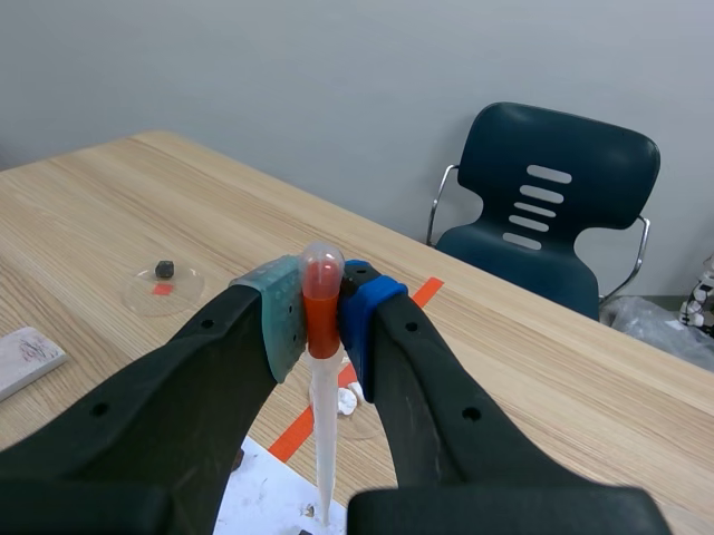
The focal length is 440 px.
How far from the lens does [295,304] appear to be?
4.09 inches

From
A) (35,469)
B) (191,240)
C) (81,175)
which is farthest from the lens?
(81,175)

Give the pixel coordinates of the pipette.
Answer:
[321, 385]

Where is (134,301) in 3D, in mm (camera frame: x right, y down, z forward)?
(-266, 42, 504)

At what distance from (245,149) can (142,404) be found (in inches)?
46.41

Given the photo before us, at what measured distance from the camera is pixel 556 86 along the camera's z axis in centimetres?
110.6

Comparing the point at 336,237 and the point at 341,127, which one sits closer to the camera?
the point at 336,237

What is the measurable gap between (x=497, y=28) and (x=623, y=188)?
474mm

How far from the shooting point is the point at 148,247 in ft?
1.92

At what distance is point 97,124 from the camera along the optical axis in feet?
3.52

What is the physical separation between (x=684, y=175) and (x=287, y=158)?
46.78 inches

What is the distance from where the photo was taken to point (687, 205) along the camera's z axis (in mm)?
1383

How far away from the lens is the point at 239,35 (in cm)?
97.2

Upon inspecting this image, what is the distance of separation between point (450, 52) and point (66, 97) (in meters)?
0.92

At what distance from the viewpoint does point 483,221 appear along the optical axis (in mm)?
1236

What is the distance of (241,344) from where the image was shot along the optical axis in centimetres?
8.5

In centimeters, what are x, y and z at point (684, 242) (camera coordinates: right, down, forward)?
(110.4, -7.8, 148.2)

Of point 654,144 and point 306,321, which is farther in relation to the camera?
point 654,144
